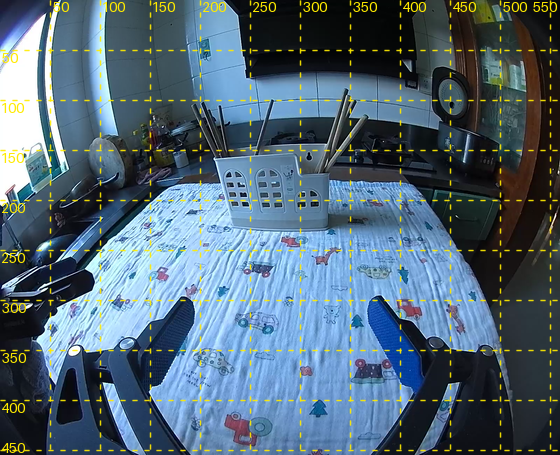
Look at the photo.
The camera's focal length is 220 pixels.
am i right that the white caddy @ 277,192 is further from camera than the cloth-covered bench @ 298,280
yes
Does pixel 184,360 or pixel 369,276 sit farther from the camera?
pixel 369,276
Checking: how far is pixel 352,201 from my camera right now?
46.2 centimetres
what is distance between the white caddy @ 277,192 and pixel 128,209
68.7 centimetres
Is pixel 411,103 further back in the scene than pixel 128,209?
yes
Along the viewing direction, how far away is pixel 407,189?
49.2 centimetres
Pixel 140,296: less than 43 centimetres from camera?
yes
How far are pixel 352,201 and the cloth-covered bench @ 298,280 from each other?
26.0 centimetres
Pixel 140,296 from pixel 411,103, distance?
138.5 centimetres
